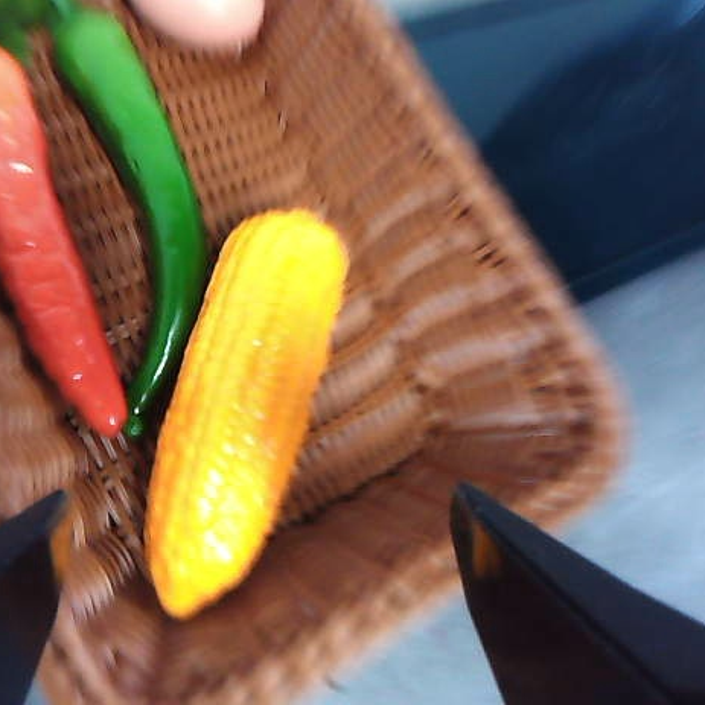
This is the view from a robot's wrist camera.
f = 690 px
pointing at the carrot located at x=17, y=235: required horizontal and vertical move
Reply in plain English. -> Move 8.4 cm left and 2.2 cm up.
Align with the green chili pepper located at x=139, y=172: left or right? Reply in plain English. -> That's left.
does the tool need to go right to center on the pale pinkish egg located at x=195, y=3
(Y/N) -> N
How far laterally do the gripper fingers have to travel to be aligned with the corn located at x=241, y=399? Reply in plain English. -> Just about 0.8 cm left.
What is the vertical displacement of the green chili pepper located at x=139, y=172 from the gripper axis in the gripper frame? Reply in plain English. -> Approximately 4.0 cm up.
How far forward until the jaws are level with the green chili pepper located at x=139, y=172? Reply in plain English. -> Approx. 15.4 cm.
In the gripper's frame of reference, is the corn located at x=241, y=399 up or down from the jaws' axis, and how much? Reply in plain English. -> Go 2.3 cm down.
